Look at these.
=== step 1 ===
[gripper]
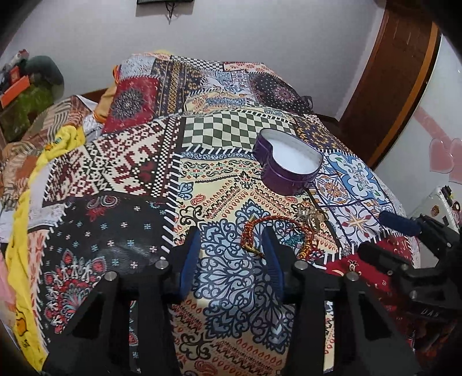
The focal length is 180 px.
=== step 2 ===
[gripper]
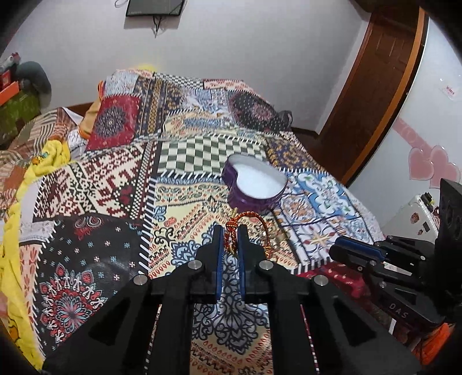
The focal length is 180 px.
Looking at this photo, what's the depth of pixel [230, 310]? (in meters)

Roughly 0.13 m.

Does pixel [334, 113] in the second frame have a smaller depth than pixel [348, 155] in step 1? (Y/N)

N.

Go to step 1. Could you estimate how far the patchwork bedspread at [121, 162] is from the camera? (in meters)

Roughly 0.20 m.

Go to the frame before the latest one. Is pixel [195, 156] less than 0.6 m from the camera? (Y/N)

Y.

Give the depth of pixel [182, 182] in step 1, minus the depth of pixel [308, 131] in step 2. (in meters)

-1.87 m.

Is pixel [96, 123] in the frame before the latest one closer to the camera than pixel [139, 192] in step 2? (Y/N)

N.

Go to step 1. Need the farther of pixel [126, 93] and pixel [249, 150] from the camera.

Pixel [126, 93].

